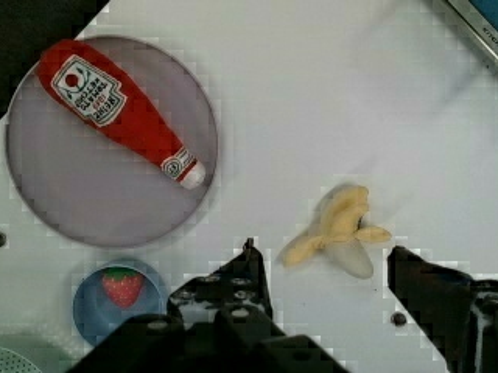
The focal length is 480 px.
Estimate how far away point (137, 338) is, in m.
0.10
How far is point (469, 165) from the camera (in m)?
0.60
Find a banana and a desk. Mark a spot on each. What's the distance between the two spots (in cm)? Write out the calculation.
Banana: pixel (336, 233), depth ≈ 58.2 cm
Desk: pixel (333, 100), depth ≈ 59.7 cm
Offset across the image ≈ 16.5 cm
Depth offset = 59.7 − 58.2 = 1.5 cm
Straight-line distance = √(offset across the image² + depth offset²) = √(16.5² + 1.5²) = 16.6 cm
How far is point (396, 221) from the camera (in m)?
0.60
